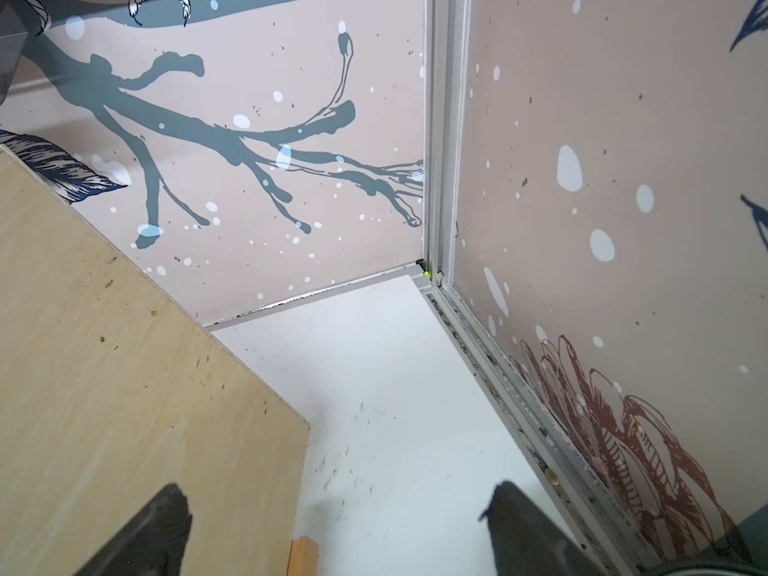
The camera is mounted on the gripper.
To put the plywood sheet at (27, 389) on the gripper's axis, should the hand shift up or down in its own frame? down
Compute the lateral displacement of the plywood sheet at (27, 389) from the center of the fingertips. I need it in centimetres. 15.0 left
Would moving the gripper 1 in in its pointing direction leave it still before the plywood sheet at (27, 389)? yes
